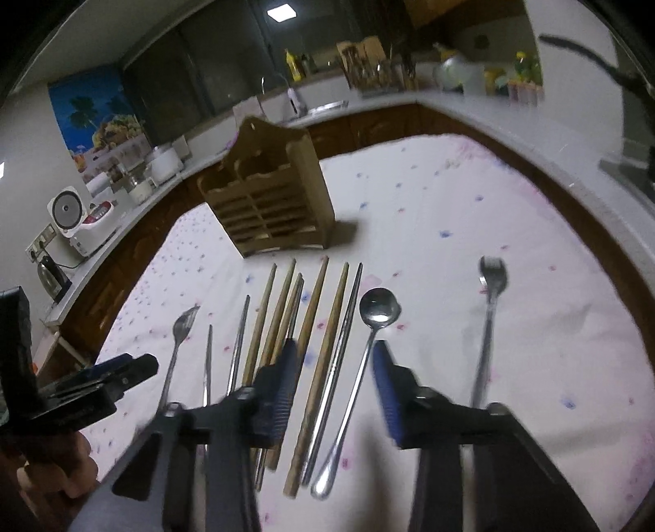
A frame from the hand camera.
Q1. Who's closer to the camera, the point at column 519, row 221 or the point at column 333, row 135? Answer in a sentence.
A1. The point at column 519, row 221 and the point at column 333, row 135 differ in depth, and the closer of them is the point at column 519, row 221.

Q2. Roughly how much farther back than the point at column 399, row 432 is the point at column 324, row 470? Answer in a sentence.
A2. Compared with the point at column 399, row 432, the point at column 324, row 470 is farther from the lens by 7.2 centimeters.

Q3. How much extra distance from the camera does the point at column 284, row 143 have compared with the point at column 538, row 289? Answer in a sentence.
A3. The front-to-back separation from the point at column 538, row 289 back to the point at column 284, row 143 is 10.6 centimeters.

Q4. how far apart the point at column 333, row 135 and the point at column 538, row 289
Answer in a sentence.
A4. The actual distance between the point at column 333, row 135 and the point at column 538, row 289 is close to 120.3 centimeters.

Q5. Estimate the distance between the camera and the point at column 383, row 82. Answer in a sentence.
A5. The camera is separated from the point at column 383, row 82 by 115.3 centimeters.

